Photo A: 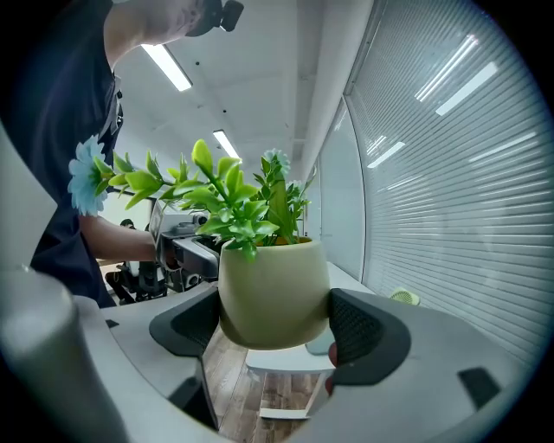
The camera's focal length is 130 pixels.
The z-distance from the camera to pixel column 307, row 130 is 96 inches.
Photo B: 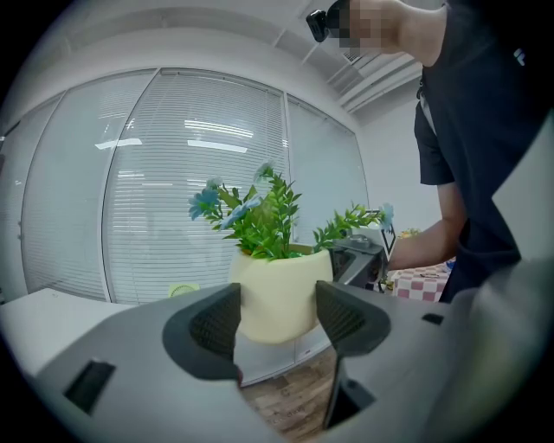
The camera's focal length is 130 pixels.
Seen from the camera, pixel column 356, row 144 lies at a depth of 48 inches.
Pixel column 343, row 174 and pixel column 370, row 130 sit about 34 inches from each other.
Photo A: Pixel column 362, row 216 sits 32 inches from the camera.
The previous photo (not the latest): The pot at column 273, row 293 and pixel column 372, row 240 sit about 35 inches from each other.
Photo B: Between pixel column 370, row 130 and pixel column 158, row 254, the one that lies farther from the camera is pixel column 370, row 130.
